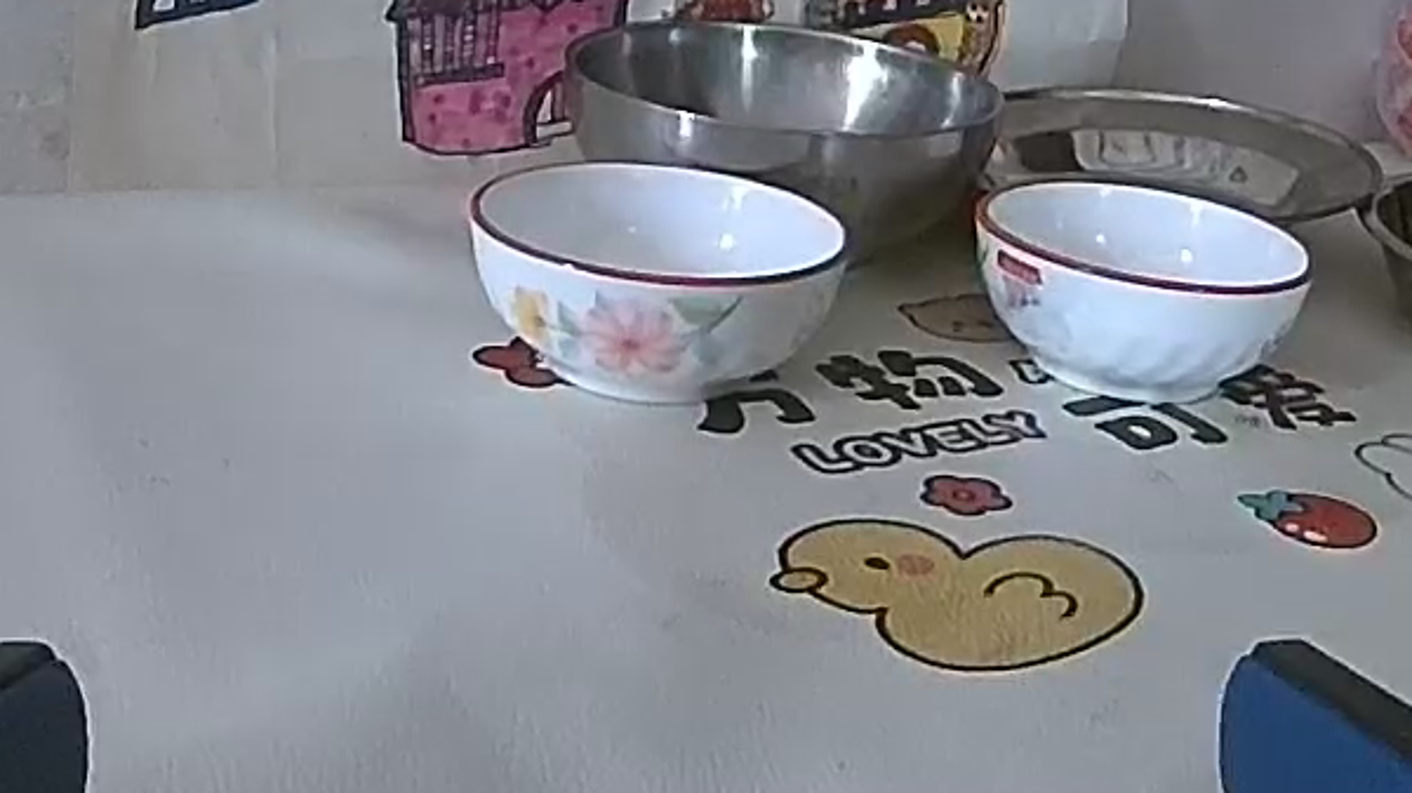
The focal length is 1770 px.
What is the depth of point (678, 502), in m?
0.358
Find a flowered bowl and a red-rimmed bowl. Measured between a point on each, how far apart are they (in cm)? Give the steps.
Flowered bowl: at (638, 307), depth ≈ 37.5 cm
Red-rimmed bowl: at (1123, 285), depth ≈ 40.1 cm
Offset in the image plane ≈ 11.3 cm
Depth offset = 40.1 - 37.5 = 2.6 cm
Distance = √(offset in the image plane² + depth offset²) = √(11.3² + 2.6²) = 11.6 cm
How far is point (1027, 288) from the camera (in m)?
0.420
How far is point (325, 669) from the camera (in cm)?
28.5
